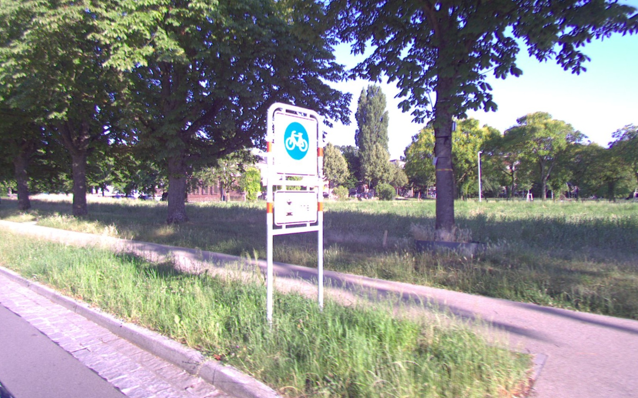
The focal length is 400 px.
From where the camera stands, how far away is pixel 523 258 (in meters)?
7.19

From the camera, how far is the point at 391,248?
9057 millimetres

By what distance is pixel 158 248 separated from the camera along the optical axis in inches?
409

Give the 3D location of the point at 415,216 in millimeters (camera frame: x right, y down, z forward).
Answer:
(5736, 993, 23908)

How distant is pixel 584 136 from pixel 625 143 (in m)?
7.79

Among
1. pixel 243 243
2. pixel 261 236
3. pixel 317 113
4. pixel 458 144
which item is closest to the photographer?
pixel 243 243

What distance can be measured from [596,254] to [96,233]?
15.3 m

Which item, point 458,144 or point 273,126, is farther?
point 458,144

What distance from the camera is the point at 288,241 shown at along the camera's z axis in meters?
10.7

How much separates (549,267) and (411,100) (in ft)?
12.9

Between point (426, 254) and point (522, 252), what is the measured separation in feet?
6.75

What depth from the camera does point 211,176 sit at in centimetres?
4912

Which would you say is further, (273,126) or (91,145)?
(91,145)

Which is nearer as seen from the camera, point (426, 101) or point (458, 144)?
point (426, 101)

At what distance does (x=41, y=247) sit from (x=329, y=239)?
26.5 ft

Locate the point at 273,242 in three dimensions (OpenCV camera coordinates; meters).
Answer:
(-1.20, 1.10, 10.34)

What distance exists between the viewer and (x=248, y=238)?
1102 cm

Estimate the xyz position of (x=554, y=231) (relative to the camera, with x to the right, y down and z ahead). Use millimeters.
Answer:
(6842, 899, 11857)

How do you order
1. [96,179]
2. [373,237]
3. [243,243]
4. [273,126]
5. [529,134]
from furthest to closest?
1. [529,134]
2. [96,179]
3. [273,126]
4. [373,237]
5. [243,243]

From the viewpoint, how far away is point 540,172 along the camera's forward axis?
125 ft

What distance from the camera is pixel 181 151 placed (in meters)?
13.4

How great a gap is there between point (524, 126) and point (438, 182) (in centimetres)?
3073

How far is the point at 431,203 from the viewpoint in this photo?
35.8m
